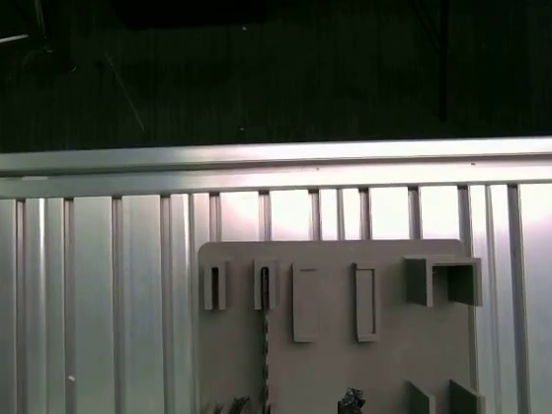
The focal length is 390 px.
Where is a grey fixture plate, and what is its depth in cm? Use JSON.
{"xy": [360, 313], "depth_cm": 29.3}
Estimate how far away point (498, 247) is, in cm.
31.0
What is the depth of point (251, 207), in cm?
31.4
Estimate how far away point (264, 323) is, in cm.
29.7
